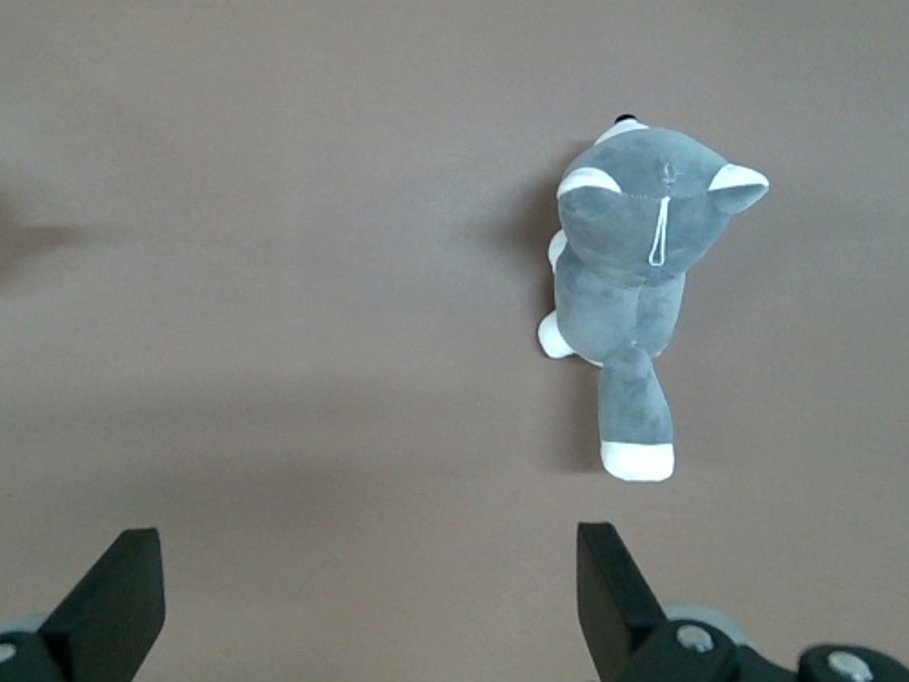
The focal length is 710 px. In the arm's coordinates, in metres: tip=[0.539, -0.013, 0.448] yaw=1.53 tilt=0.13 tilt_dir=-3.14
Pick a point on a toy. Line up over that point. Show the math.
Toy: pixel (649, 197)
Spot straight below the gripper: (403, 356)
Offset right in the image ~ 0.167 m
Offset up in the image ~ 0.118 m
Image right, in the arm's axes = (cos(yaw), sin(yaw)) = (cos(1.53), sin(1.53)) = (0.041, 0.999)
Image up, in the arm's axes = (-sin(yaw), cos(yaw)) = (-0.999, 0.041)
Move = offset right * image right + offset up * image up = 0.167 * (0.041, 0.999) + 0.118 * (-0.999, 0.041) = (-0.111, 0.172) m
Goal = tip + move = (0.539, -0.013) + (-0.111, 0.172) = (0.428, 0.159) m
Distance to move = sqrt((-0.111)**2 + 0.172**2) = 0.205 m
Lined up before moving (within 0.02 m)? 0.205 >= 0.02, so no
